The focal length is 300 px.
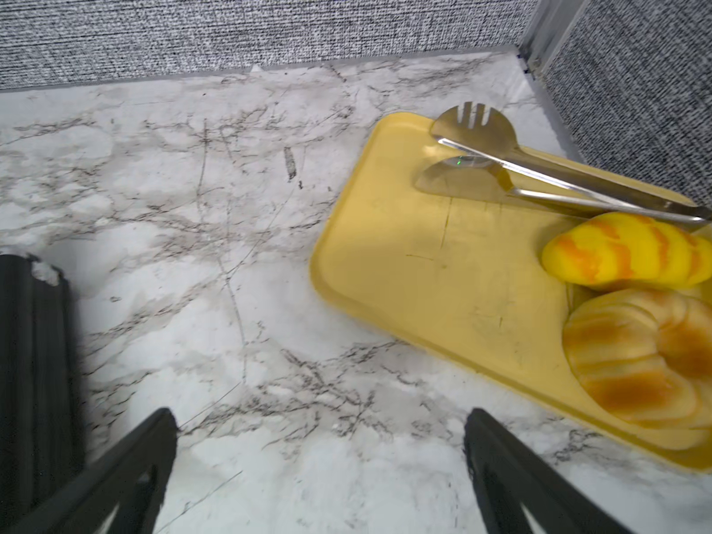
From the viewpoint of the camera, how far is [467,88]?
383mm

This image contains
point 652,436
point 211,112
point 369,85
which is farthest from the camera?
point 369,85

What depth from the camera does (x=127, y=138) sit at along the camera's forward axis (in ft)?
1.044

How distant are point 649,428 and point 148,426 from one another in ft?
0.997

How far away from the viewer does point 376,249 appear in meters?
0.279

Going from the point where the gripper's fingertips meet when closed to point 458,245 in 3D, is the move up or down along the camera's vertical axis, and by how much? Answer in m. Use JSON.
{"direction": "up", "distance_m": 0.068}

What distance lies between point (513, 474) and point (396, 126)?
33.1 centimetres

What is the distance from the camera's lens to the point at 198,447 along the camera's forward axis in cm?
20.5

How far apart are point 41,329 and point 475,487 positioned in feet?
0.936

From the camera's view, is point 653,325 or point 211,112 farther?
point 211,112

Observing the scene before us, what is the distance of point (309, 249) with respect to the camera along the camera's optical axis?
27.5 centimetres

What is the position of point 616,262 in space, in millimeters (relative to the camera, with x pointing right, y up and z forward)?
(199, 3, 255)

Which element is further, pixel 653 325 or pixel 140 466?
pixel 653 325

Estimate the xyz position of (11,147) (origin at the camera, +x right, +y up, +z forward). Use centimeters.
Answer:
(-40.5, 13.1, 30.5)

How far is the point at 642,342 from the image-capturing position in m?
0.223

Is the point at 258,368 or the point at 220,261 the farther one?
the point at 220,261

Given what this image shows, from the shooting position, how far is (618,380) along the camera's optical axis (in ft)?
0.739

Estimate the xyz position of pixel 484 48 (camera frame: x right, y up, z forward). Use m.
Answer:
(0.174, 0.280, 0.429)

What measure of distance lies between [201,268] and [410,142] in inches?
9.86

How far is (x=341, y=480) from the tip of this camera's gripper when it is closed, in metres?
0.139

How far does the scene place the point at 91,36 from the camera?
33.3 cm

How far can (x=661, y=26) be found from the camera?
0.325 m

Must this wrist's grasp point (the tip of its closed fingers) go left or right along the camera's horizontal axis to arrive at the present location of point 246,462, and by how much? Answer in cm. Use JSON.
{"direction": "left", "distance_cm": 6.7}

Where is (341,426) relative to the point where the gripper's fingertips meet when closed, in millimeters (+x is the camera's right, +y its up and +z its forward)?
(-1, -58, 122)

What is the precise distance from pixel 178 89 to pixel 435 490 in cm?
47.0

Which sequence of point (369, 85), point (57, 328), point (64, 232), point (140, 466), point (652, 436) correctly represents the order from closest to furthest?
point (140, 466), point (57, 328), point (652, 436), point (64, 232), point (369, 85)

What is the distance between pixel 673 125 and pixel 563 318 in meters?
0.221
